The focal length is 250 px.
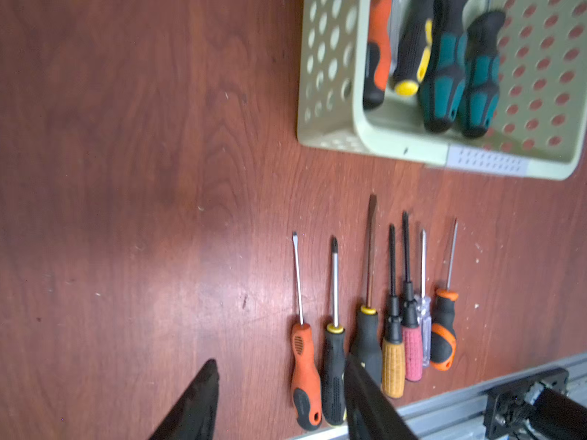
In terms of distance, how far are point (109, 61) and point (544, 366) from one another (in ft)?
2.123

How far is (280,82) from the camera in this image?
0.606ft

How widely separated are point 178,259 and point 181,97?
102 millimetres

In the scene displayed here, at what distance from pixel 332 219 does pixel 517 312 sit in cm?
33.0

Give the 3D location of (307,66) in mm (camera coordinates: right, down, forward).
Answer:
(9, -98, 170)

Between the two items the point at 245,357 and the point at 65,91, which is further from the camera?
the point at 245,357

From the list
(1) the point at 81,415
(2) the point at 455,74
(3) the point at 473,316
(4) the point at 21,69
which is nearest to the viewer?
(4) the point at 21,69

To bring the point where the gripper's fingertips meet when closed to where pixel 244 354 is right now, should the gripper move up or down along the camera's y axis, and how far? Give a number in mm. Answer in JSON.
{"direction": "down", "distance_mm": 51}

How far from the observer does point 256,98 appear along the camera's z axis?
0.179 meters

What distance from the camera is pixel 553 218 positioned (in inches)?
14.07

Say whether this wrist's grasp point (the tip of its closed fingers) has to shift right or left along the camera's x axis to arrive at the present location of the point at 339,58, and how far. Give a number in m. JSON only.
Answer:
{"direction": "right", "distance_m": 0.027}

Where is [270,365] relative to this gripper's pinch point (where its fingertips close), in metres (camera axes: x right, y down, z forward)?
(-0.017, 0.066, 0.116)

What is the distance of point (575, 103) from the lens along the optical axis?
198mm

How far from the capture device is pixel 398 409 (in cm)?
28.2

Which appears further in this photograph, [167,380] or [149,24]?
[167,380]

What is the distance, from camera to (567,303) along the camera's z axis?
404 mm

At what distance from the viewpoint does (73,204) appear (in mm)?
144

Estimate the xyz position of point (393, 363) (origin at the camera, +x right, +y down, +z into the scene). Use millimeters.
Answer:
(97, 131, 243)

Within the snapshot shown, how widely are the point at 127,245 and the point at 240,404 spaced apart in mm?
151

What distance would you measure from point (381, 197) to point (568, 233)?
35.5cm

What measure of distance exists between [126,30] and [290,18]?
109 millimetres

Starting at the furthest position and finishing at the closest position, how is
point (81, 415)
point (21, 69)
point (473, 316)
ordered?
point (473, 316) > point (81, 415) > point (21, 69)

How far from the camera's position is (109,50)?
143 millimetres

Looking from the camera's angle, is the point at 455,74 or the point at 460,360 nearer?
the point at 455,74

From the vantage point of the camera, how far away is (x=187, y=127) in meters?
0.164

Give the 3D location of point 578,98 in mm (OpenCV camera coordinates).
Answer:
(216, -87, 197)

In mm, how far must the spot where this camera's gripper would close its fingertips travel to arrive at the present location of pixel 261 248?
106
